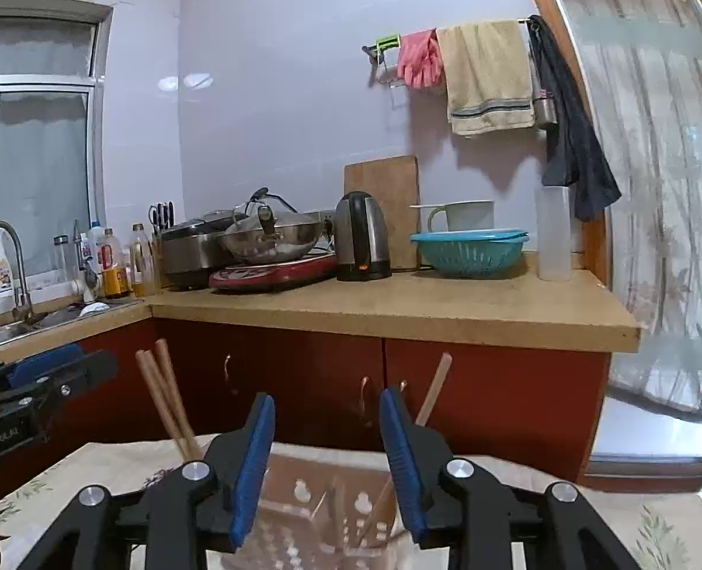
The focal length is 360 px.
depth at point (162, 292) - 109.9 centimeters
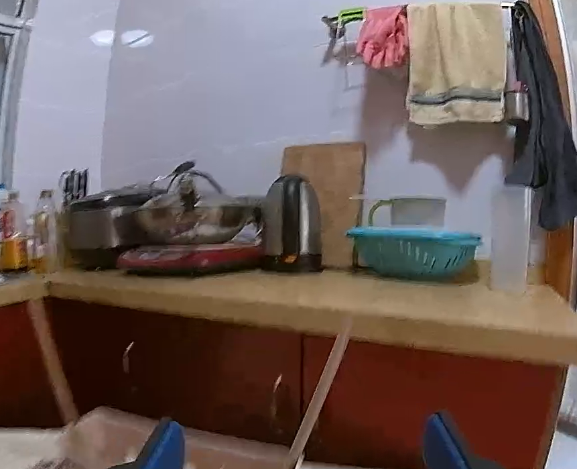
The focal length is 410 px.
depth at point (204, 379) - 68.6 centimeters
